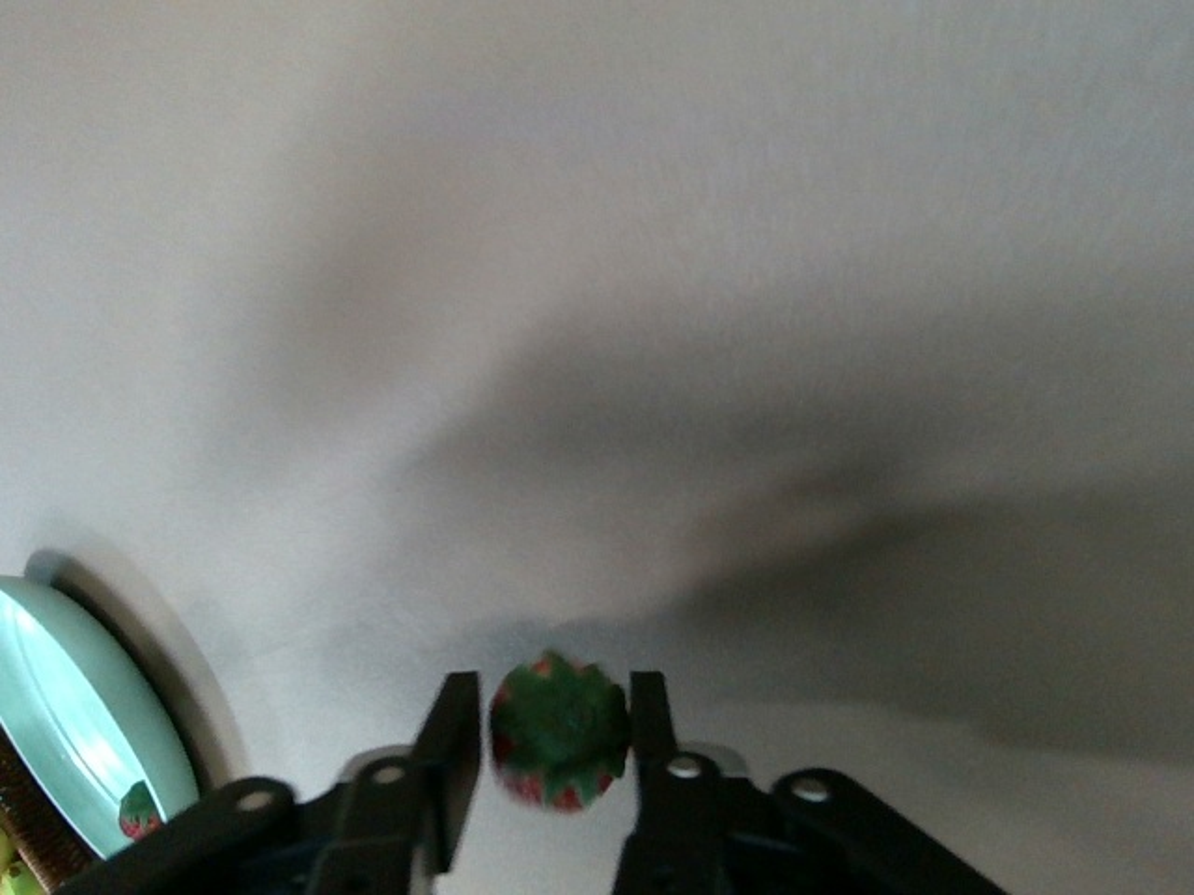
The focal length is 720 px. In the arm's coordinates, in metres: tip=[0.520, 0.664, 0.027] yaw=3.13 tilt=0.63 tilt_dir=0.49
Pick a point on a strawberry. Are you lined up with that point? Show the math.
Strawberry: pixel (555, 733)
Where the gripper would land if lowered vertically: (554, 713)
Error right in the picture ~ 0.012 m
Error up in the picture ~ 0.013 m (measured parallel to the ground, though from here the point appears below the landing spot)
Picture right, in the arm's axes = (cos(yaw), sin(yaw)) = (cos(3.13), sin(3.13)) = (-1.000, 0.012)
Picture up, in the arm's axes = (-sin(yaw), cos(yaw)) = (-0.012, -1.000)
Move = error right * picture right + error up * picture up = 0.012 * (-1.000, 0.012) + 0.013 * (-0.012, -1.000) = (-0.012, -0.013) m
New position = tip + move = (0.520, 0.664) + (-0.012, -0.013) = (0.508, 0.651) m
Length of the move = sqrt((-0.012)**2 + (-0.013)**2) = 0.018 m
Lined up (within 0.02 m)? 0.018 < 0.02, so yes
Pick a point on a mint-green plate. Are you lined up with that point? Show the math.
Mint-green plate: pixel (75, 718)
Where the gripper would land if lowered vertically: (554, 713)
Error right in the picture ~ -0.350 m
Error up in the picture ~ -0.180 m
Picture right, in the arm's axes = (cos(yaw), sin(yaw)) = (cos(3.13), sin(3.13)) = (-1.000, 0.012)
Picture up, in the arm's axes = (-sin(yaw), cos(yaw)) = (-0.012, -1.000)
Move = error right * picture right + error up * picture up = -0.350 * (-1.000, 0.012) + (-0.180) * (-0.012, -1.000) = (0.352, 0.176) m
New position = tip + move = (0.520, 0.664) + (0.352, 0.176) = (0.872, 0.840) m
Length of the move = sqrt(0.352**2 + 0.176**2) = 0.394 m
Lined up (within 0.02 m)? 0.394 >= 0.02, so no
